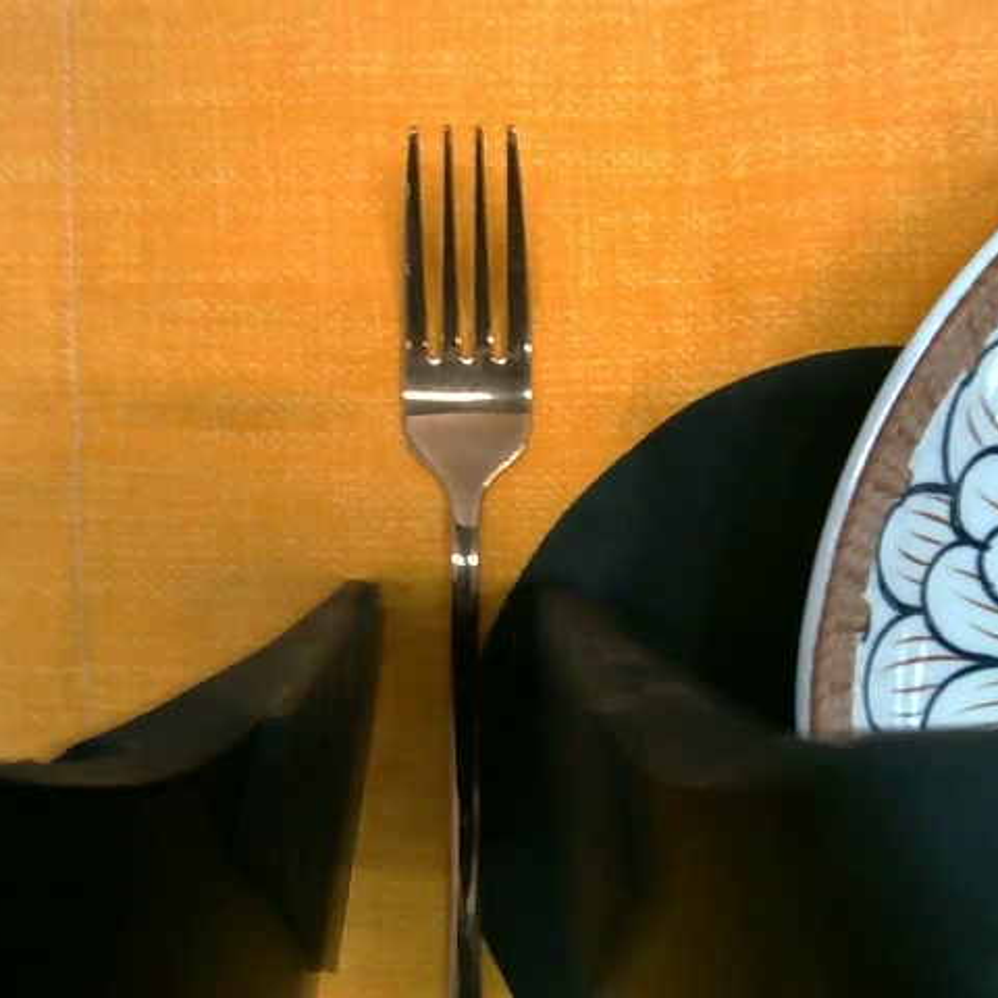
the patterned plate near <978, 601> lateral offset from jaws (millimeters) ... right 90
